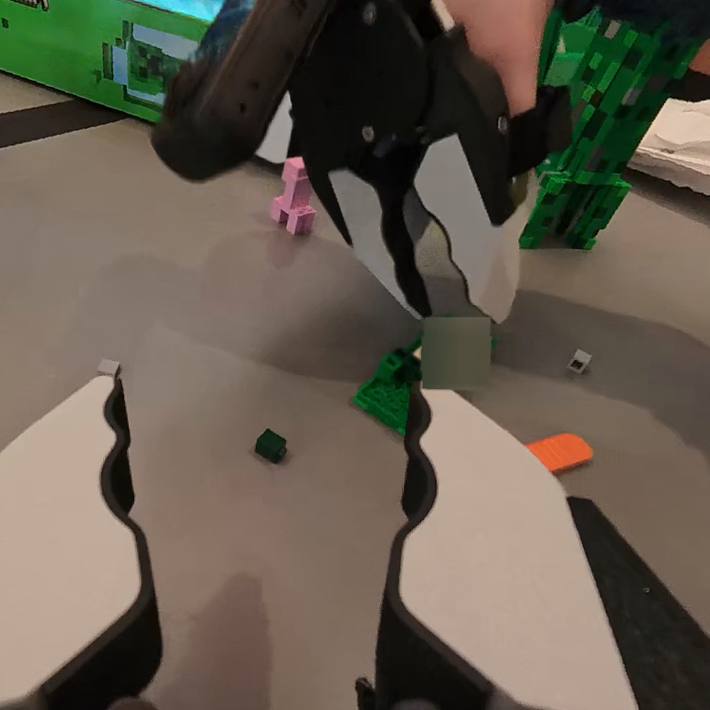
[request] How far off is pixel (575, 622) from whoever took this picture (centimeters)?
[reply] Around 7.2 cm.
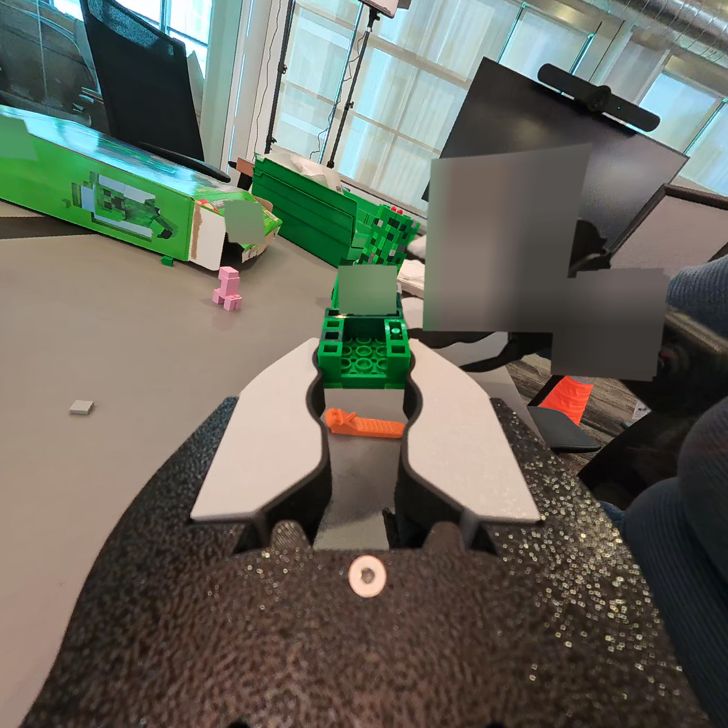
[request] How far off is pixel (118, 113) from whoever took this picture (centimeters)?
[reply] Around 89.2 cm.
